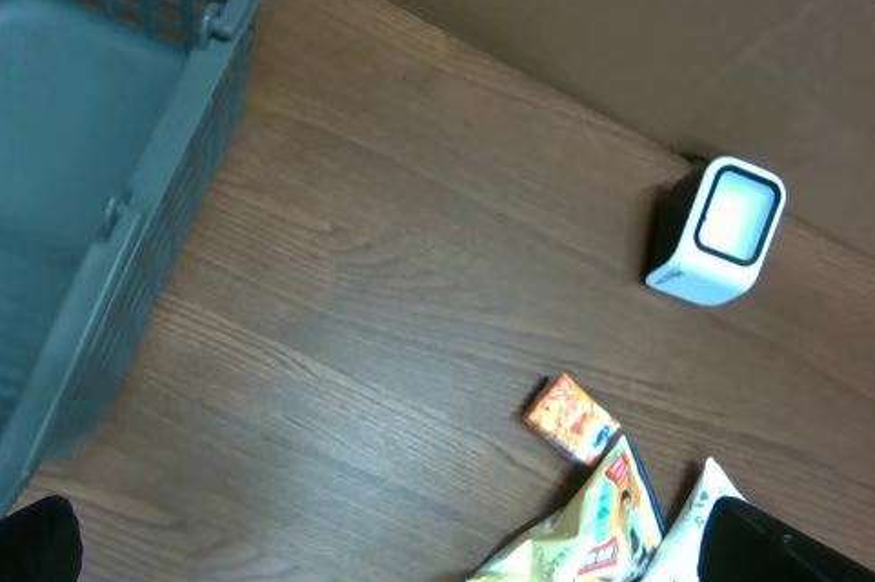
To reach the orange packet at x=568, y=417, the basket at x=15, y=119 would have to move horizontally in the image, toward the right.
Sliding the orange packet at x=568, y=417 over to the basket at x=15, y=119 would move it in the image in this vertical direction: up.
